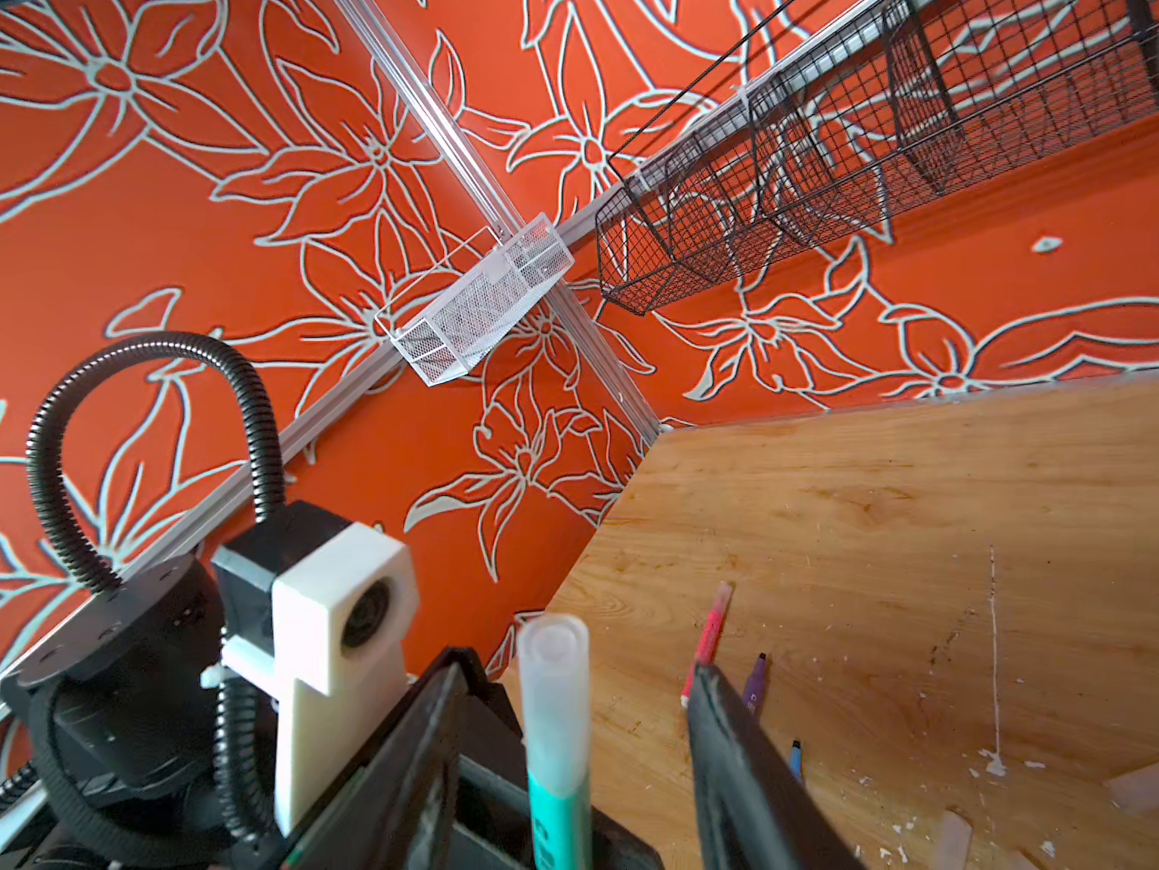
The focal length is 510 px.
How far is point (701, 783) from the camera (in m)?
0.087
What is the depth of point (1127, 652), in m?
0.338
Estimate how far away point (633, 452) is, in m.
1.002
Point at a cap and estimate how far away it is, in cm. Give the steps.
Pixel: (554, 693)
Opposite edges: (552, 614), (557, 795)
Span in pixels = sqrt((557 - 552)^2 + (795 - 614)^2) = 181 px
Real span ≈ 4.0 cm
Depth = focal length * real span / span in pixels = 510 * 4.0 / 181 = 11.3 cm
